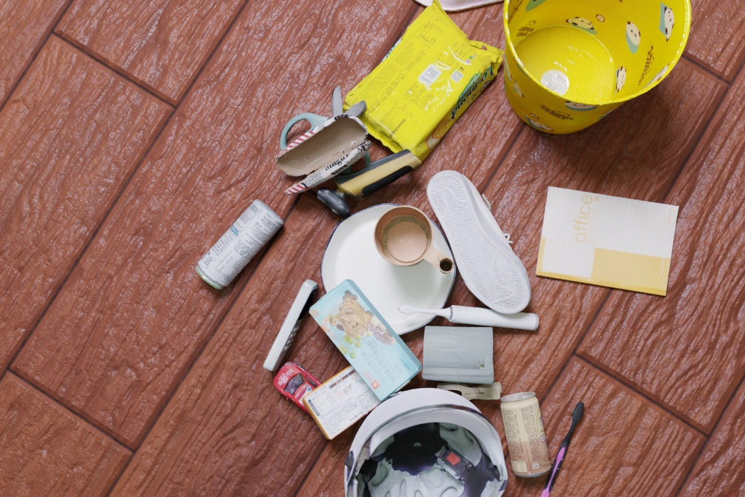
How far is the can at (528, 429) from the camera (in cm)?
98.4
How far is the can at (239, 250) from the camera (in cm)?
101.8
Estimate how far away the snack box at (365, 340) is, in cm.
96.0
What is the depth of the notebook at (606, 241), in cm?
102.4
